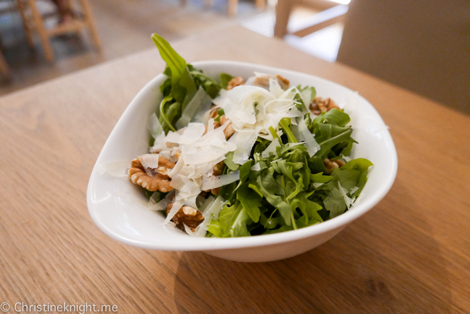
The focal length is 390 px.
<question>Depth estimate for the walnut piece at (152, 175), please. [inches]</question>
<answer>10.0</answer>
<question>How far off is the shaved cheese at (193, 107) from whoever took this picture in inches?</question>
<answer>11.9</answer>
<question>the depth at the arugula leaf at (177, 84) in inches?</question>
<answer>12.0</answer>
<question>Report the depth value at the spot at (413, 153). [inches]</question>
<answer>13.7</answer>
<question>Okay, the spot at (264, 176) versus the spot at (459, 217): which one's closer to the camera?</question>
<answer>spot at (264, 176)</answer>
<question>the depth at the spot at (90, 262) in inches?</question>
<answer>10.6</answer>
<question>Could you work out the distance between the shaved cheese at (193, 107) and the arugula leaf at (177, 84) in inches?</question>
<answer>0.9</answer>
